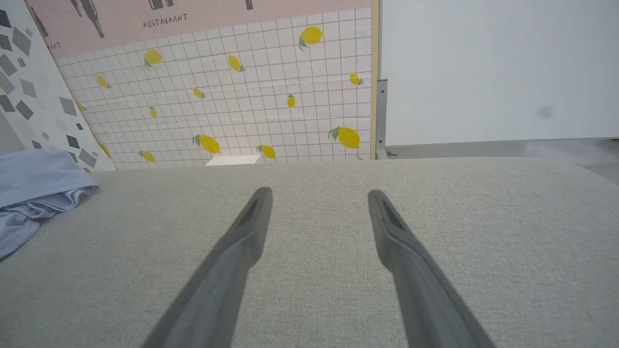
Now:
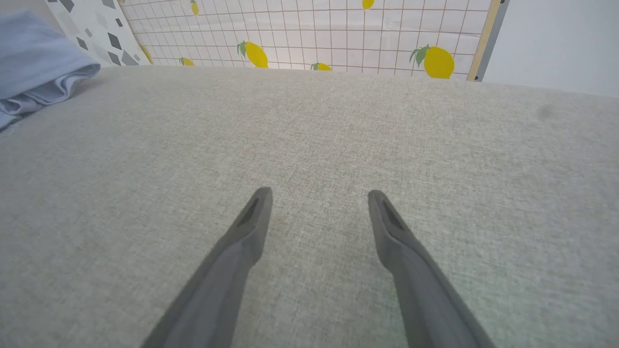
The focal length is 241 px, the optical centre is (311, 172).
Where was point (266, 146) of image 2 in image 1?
[230, 217]
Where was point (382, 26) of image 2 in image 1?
[304, 117]
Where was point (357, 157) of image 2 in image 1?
[276, 215]
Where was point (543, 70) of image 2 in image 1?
[423, 130]
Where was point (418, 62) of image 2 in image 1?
[335, 138]
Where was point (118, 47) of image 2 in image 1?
[76, 146]
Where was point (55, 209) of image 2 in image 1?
[115, 269]
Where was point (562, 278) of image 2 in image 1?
[345, 246]
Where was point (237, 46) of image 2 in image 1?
[192, 138]
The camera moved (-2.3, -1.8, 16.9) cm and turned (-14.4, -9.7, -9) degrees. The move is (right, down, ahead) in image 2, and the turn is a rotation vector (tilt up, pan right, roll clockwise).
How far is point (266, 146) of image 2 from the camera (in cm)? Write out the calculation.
Match in image 1: (230, 217)
Lens distortion: small
Corrected for the turn = (230, 217) rotated by (14.4, 9.7, 9) degrees = (273, 146)
Shift in x = 273 − 266 = 7 px, too small to triangulate
Depth ≈ 16.5 cm
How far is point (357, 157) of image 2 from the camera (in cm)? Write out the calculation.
Match in image 1: (276, 215)
Lens distortion: small
Corrected for the turn = (276, 215) rotated by (14.4, 9.7, 9) degrees = (316, 151)
Shift in x = 316 − 357 = -41 px
Pixels from centre = 316 − 311 = 5 px
Depth = (focal length × move right − pixels from centre × move ahead) / shift = (241 × (-2.3) − 5 × 16.9) / (-41) = (-554.3 − 84.5) / (-41) = -638.8 / (-41) = 15.6 cm
